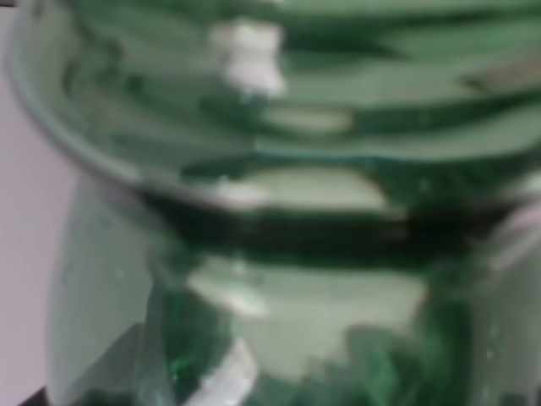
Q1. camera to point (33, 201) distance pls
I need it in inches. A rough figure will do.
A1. 10

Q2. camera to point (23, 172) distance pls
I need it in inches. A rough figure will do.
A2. 11

